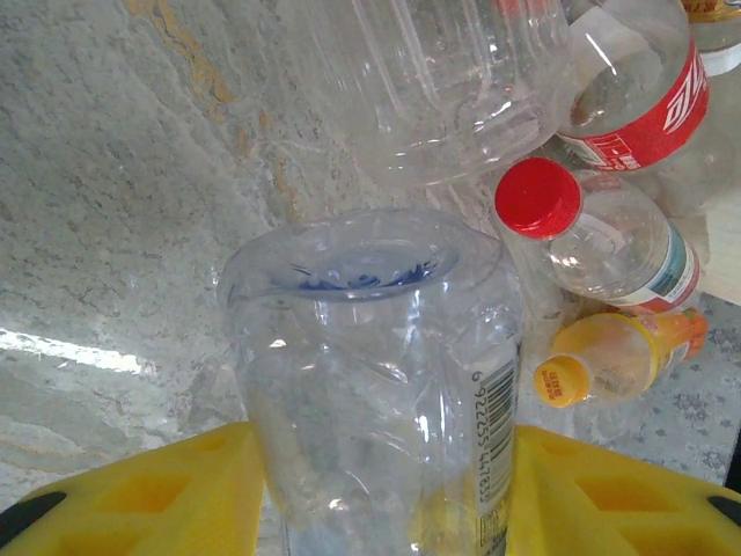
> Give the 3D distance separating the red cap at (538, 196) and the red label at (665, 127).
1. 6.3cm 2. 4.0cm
1. 6.3cm
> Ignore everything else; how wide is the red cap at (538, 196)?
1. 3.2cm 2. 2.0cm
1. 3.2cm
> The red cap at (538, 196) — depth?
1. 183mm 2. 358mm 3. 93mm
1. 183mm
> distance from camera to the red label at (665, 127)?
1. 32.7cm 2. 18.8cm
2. 18.8cm
